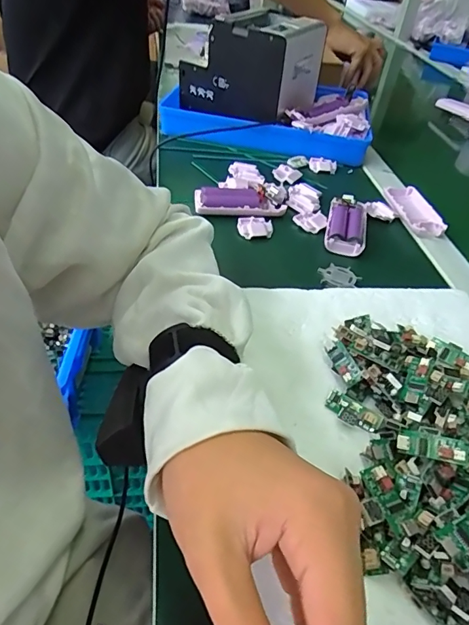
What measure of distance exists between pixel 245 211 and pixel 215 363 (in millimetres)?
312

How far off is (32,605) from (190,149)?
1.832 ft

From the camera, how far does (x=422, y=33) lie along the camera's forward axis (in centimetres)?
133.0

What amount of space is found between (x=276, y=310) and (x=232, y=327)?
11.4 centimetres

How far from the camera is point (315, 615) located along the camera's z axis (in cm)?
15.2

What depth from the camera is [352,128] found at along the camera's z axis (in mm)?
641

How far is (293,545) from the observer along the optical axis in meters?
0.165

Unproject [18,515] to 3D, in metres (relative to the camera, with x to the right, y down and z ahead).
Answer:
(-0.150, 0.142, 0.314)

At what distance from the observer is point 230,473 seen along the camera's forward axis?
0.630 ft

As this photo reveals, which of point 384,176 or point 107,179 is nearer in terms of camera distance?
point 107,179

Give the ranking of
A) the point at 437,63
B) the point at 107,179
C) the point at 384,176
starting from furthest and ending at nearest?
the point at 437,63 → the point at 384,176 → the point at 107,179

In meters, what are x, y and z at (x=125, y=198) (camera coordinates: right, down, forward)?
(-0.075, -0.078, 0.309)

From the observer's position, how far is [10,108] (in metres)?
0.235

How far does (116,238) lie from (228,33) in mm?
457

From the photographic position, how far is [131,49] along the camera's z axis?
85.5 centimetres

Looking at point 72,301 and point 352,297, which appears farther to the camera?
point 352,297

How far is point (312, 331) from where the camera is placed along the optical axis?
1.238 ft

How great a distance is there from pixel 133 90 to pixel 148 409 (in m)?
0.845

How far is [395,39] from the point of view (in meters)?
1.393

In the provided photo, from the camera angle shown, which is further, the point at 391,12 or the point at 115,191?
the point at 391,12

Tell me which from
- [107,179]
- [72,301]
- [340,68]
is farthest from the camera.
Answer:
[340,68]

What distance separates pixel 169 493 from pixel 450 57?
4.469 feet

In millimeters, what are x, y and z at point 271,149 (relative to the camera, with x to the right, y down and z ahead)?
(54, -238, 661)
